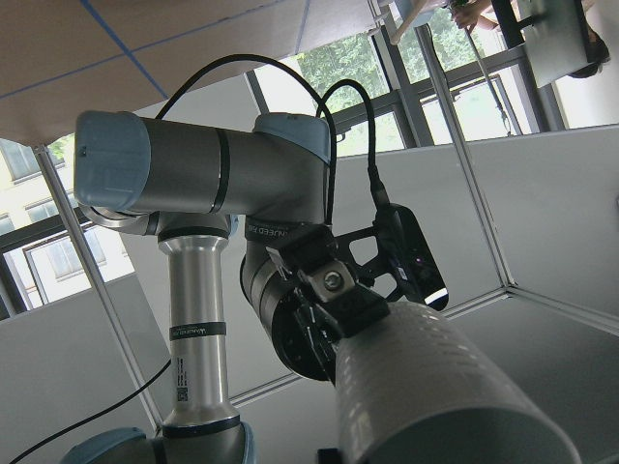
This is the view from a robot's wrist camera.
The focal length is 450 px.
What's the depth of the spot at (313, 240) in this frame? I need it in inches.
9.0in

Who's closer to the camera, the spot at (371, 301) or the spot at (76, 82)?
The spot at (371, 301)

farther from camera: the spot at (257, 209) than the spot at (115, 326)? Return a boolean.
False

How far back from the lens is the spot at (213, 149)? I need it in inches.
15.3in

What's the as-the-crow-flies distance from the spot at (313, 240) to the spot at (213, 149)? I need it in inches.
7.8in

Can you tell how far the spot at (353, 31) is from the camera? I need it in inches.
51.7in

